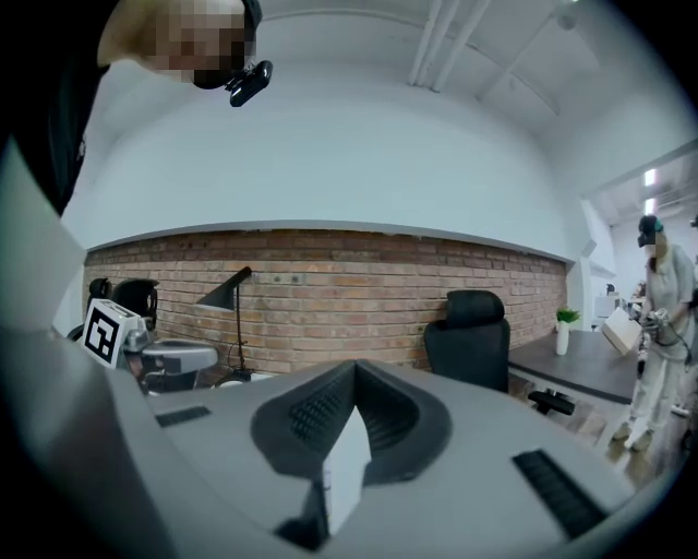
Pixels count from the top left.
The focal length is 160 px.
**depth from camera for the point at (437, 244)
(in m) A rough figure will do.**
Close to 0.84 m.

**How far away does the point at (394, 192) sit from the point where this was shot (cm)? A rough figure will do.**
Close to 69 cm.

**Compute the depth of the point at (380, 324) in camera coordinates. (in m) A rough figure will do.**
Maybe 0.76 m.

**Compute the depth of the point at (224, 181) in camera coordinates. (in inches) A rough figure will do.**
It's about 24 in away.

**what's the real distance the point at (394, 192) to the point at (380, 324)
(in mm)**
Just about 616 mm.

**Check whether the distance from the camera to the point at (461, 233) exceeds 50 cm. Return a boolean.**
true

